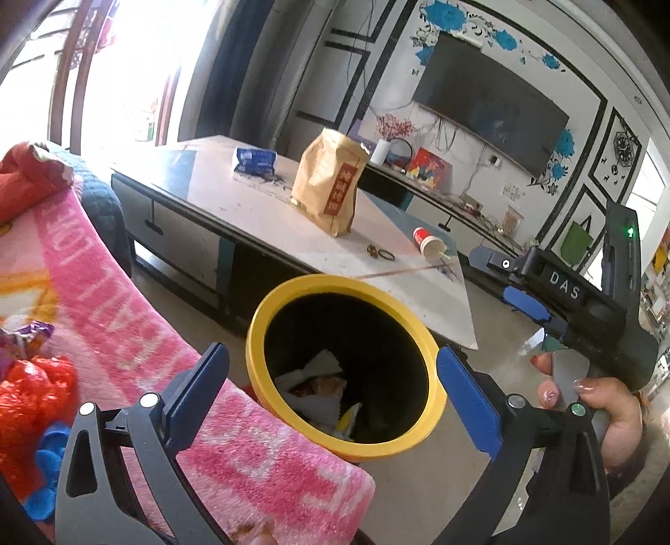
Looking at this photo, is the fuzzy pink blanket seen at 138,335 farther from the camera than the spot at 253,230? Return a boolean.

False

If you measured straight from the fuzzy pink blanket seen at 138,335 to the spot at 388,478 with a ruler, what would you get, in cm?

Roughly 82.5 cm.

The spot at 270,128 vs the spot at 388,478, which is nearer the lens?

The spot at 388,478, by the look of it.

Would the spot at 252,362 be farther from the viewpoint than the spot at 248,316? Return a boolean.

False

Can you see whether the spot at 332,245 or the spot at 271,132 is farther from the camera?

The spot at 271,132, I'd say.

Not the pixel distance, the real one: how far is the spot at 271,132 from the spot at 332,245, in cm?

That's roughly 170.4 cm.

